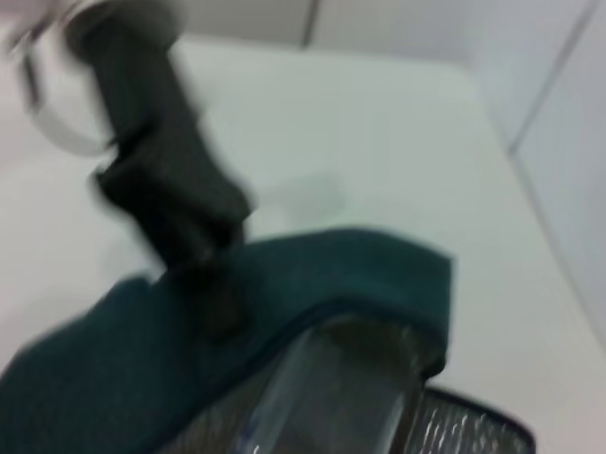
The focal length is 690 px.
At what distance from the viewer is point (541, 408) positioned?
500 mm

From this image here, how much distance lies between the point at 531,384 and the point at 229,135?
12.75 inches

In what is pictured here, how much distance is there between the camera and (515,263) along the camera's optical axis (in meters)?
0.593

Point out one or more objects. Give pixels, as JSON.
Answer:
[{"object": "lunch box", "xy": [315, 426]}]

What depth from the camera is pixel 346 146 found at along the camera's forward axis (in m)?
0.641

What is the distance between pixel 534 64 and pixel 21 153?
1.507ft

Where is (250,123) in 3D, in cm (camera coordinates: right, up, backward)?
(-4.8, 9.3, -63.2)

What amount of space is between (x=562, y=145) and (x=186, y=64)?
35.1 cm

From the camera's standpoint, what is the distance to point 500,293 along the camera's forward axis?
566 millimetres

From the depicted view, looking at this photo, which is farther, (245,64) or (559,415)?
(245,64)

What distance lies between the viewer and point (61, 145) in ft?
1.931

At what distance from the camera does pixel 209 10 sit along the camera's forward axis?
1240 millimetres

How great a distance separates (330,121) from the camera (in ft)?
2.168

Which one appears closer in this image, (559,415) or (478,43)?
(559,415)

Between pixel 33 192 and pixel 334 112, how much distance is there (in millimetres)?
279

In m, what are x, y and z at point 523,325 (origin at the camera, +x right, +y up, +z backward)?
(0.175, -0.079, -0.549)

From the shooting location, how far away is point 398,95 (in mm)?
711

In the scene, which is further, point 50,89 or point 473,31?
point 473,31
